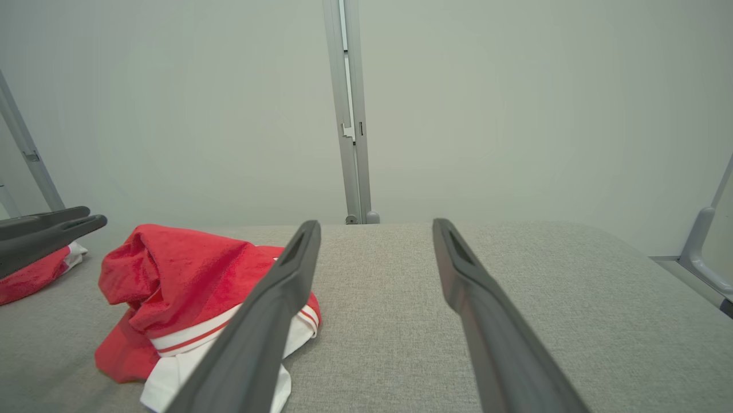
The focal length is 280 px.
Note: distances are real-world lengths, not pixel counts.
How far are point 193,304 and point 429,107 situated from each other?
657 millimetres

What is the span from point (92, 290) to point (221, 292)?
0.244 metres

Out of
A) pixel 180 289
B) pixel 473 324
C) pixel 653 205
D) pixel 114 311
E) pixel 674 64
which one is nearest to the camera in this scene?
pixel 473 324

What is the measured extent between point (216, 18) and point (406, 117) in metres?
0.519

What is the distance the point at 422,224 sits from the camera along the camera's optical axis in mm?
493

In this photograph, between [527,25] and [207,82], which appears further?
[207,82]

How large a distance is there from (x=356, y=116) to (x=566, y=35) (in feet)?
1.697

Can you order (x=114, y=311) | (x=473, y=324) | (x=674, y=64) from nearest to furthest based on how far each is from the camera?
(x=473, y=324) < (x=114, y=311) < (x=674, y=64)

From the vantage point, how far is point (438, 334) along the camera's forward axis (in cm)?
26.9

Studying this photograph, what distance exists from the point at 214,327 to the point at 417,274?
22.6 centimetres

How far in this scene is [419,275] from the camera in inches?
13.72

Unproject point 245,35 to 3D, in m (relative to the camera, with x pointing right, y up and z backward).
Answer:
(-0.291, 0.415, -0.675)

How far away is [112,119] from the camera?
2.575ft

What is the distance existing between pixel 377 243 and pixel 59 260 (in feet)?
1.512

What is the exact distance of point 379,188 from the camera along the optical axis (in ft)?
2.680

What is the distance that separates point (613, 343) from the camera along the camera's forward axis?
0.809 feet

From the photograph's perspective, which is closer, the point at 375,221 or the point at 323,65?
the point at 323,65

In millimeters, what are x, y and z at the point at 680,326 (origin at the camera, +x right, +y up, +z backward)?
(309, -118, -260)

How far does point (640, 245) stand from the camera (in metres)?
0.799

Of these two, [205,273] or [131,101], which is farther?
[131,101]

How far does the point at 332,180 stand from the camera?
0.808 metres

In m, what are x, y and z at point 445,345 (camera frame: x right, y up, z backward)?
(0.072, -0.127, -0.257)

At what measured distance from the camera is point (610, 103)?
66.4 cm
